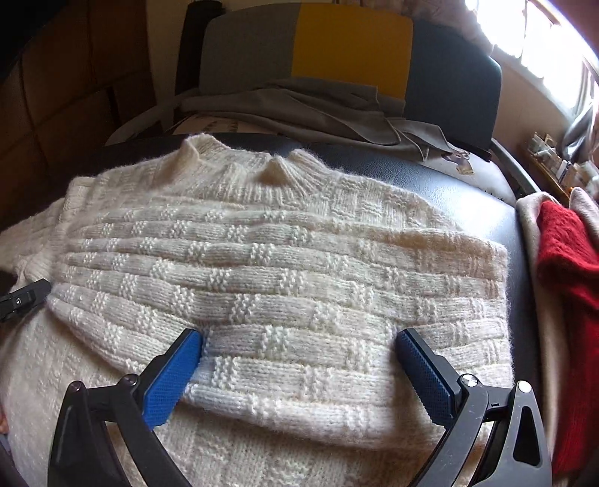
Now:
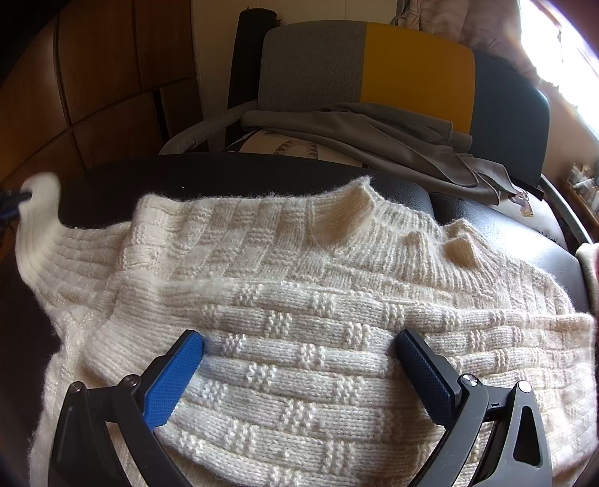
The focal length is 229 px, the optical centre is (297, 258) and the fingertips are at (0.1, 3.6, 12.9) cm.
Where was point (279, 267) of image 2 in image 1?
[129, 203]
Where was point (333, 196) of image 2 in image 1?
[177, 152]
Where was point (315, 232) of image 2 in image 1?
[157, 178]
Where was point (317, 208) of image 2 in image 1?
[163, 162]
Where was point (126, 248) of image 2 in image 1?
[60, 214]
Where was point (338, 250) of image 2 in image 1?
[166, 186]
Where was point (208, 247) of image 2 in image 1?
[102, 200]
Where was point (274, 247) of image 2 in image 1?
[133, 192]
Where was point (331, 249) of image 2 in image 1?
[161, 187]
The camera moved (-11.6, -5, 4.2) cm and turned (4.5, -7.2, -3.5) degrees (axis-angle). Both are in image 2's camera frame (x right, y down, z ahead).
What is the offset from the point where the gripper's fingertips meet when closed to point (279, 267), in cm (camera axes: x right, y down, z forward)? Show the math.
Match in image 1: (129, 203)
Lens distortion: too large to triangulate
Estimated depth ≈ 13.9 cm
Right of the camera = (x - centre x) * depth / focal length = (279 - 297) * 13.9 / 229 = -1.1 cm
Down from the camera = (y - centre y) * depth / focal length = (267 - 258) * 13.9 / 229 = 0.5 cm
Offset = (right, down, depth) - fingertips = (-1.1, 0.5, 13.9) - (0.1, 3.6, 12.9) = (-1.2, -3.1, 1.0) cm
Between the fingers? no
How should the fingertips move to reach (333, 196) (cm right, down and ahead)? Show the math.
Match in image 1: (177, 152)
Lens distortion: too large to triangulate
Estimated depth ≈ 16.7 cm
Right of the camera = (x - centre x) * depth / focal length = (333 - 297) * 16.7 / 229 = 2.6 cm
Down from the camera = (y - centre y) * depth / focal length = (196 - 258) * 16.7 / 229 = -4.5 cm
Offset = (right, down, depth) - fingertips = (2.6, -4.5, 16.7) - (0.1, 3.6, 12.9) = (2.5, -8.1, 3.8) cm
Between the fingers? no
